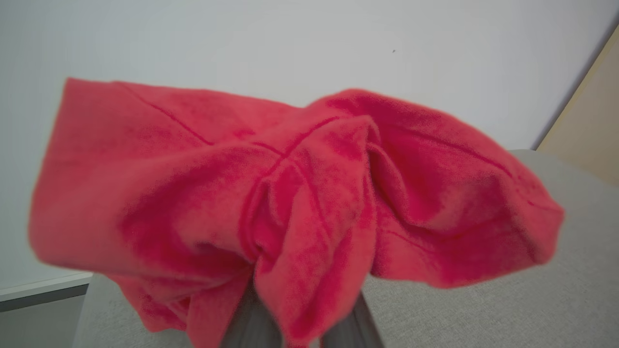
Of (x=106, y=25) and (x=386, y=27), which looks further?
(x=386, y=27)

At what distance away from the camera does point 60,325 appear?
487 mm

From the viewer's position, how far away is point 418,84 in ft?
1.604

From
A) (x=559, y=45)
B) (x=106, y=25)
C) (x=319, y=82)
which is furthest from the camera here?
(x=559, y=45)

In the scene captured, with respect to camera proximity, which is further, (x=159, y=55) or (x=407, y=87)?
(x=407, y=87)

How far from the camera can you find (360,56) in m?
0.421

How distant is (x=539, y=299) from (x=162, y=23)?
56.0 cm

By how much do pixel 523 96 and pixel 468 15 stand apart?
33.8 centimetres

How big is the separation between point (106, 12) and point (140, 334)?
38.7 centimetres

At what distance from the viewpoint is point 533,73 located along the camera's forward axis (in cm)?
56.8

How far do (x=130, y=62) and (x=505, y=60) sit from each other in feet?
2.442

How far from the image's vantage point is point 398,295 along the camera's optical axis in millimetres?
226

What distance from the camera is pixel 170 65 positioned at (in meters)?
0.345

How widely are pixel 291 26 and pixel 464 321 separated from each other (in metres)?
0.441

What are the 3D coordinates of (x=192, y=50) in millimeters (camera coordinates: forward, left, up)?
(343, 170, 210)

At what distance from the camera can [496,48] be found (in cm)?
49.0

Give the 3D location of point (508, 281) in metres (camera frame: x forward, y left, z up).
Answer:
(0.241, -0.216, -0.094)

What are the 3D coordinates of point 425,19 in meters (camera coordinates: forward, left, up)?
(0.413, -0.215, 0.316)

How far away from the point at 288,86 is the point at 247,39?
0.095 m

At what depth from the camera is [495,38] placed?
1.563ft

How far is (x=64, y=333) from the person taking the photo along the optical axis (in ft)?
1.544

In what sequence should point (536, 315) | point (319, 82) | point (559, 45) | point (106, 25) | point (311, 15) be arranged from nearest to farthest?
point (536, 315) < point (106, 25) < point (311, 15) < point (319, 82) < point (559, 45)
